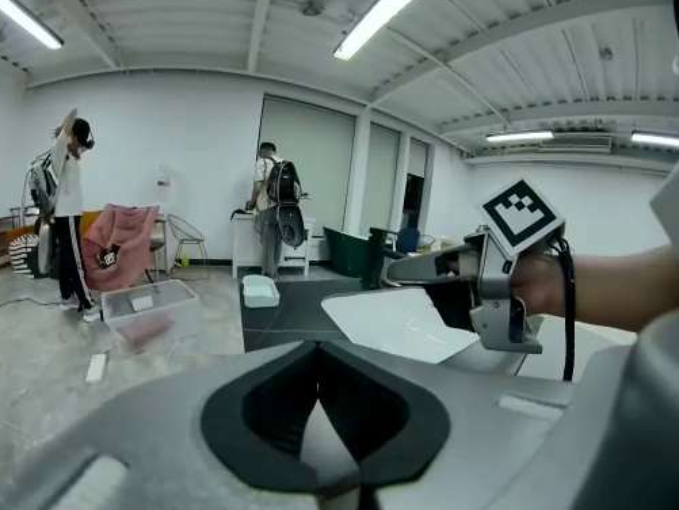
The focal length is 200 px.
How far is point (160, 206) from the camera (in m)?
2.183
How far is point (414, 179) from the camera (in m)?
3.969
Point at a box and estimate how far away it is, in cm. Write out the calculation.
Location: (262, 290)
Opposite edges: (243, 291), (278, 291)
Span in pixels = 278 - 243 = 35 px
Real span ≈ 8.0 cm
Depth = focal length * real span / span in pixels = 200 * 8.0 / 35 = 45.7 cm
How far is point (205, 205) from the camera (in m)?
2.543
